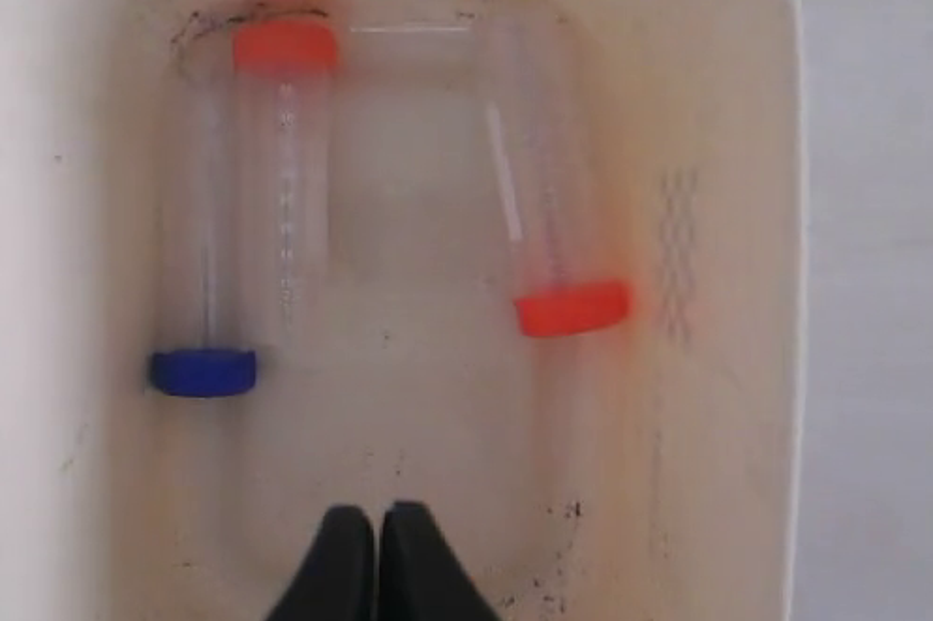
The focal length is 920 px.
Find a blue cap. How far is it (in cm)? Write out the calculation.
Location: (203, 374)
Opposite edges: (147, 373), (256, 373)
Size in the image = 256 - 147 = 109 px
Actual size: about 3.8 cm
Depth = focal length * actual size / size in the image = 920 * 3.8 / 109 = 32.1 cm
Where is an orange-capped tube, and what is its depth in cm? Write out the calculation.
Location: (282, 49)
Opposite edges: (285, 19), (285, 346)
Size in the image = 346 - 19 = 327 px
Actual size: about 11.1 cm
Depth = focal length * actual size / size in the image = 920 * 11.1 / 327 = 31.2 cm
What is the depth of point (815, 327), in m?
0.318
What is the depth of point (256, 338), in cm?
33.4
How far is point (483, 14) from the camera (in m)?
0.313
